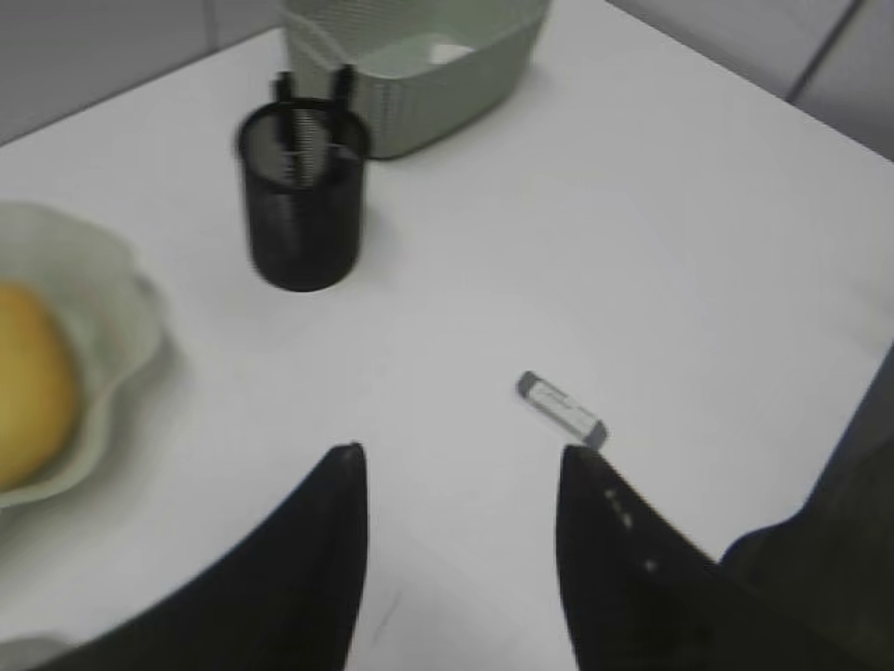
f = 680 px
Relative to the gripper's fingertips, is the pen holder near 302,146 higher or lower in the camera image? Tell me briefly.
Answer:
The pen holder near 302,146 is higher in the camera image.
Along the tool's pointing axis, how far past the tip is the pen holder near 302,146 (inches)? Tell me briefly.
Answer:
About 14.1 inches along the axis.
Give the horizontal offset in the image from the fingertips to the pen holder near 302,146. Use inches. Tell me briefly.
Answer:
Roughly 3.9 inches left.
